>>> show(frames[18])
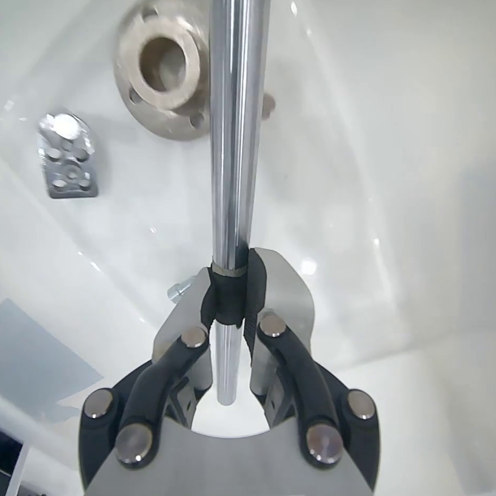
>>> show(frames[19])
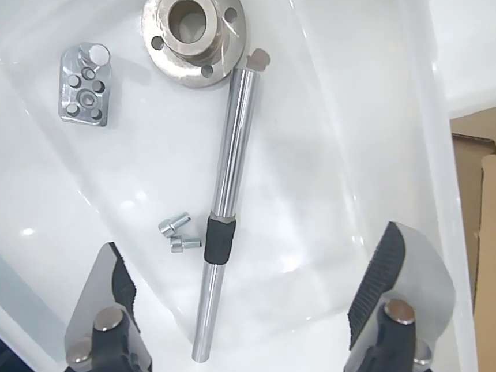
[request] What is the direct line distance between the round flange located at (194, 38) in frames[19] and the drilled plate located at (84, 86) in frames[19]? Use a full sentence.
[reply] As the crow flies, the round flange located at (194, 38) in frames[19] to the drilled plate located at (84, 86) in frames[19] is 2.9 inches.
